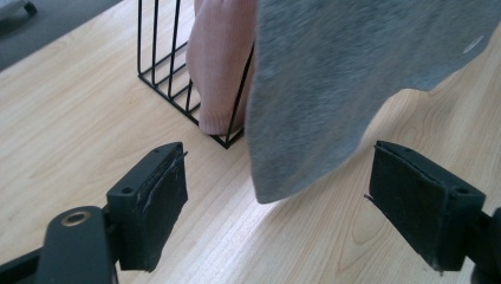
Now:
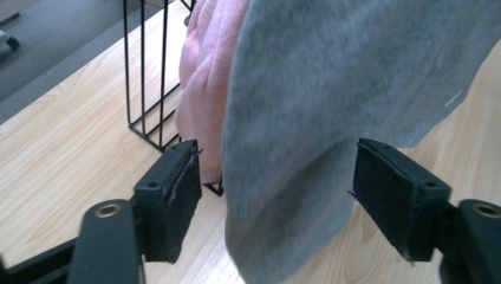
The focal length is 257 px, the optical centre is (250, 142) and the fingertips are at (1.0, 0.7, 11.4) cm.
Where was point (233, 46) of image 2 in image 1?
out of view
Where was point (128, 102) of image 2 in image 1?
[139, 53]
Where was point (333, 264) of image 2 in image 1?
[341, 223]
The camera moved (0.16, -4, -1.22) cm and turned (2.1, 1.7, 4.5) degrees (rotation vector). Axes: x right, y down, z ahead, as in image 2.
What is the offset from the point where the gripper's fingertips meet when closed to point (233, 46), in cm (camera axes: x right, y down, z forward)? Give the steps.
In image 1: out of view, so can't triangulate
Estimated depth: about 15.5 cm
Right of the camera = (x - centre x) * depth / focal length = (233 - 250) * 15.5 / 257 = -1.0 cm
Down from the camera = (y - centre y) * depth / focal length = (46 - 142) * 15.5 / 257 = -5.8 cm
Offset = (right, down, depth) - fingertips = (-1.0, -5.8, 15.5) - (1.0, 0.7, 11.4) = (-2.0, -6.5, 4.1) cm
Would the fingertips close on that exact spot? no
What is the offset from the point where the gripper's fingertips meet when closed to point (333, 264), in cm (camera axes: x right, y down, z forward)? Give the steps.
In image 1: (341, 223)
Lens distortion: small
Corrected for the turn = (341, 223) rotated by (-2.1, -1.7, -4.5) degrees = (340, 225)
Parallax in y = 225 - 264 = -39 px
Pixels from centre = 225 - 142 = 83 px
Depth = (focal length * move down - pixels from centre * move ahead) / parallax = (257 * (-4) - 83 * (-1.22)) / (-39) = (-1028 - (-101.26)) / (-39) = -926.74 / (-39) = 23.8 cm
Right of the camera = (x - centre x) * depth / focal length = (333 - 250) * 23.8 / 257 = 7.7 cm
Down from the camera = (y - centre y) * depth / focal length = (264 - 142) * 23.8 / 257 = 11.3 cm
Offset = (right, down, depth) - fingertips = (7.7, 11.3, 23.8) - (1.0, 0.7, 11.4) = (6.7, 10.6, 12.4) cm
Would the fingertips close on that exact spot? no
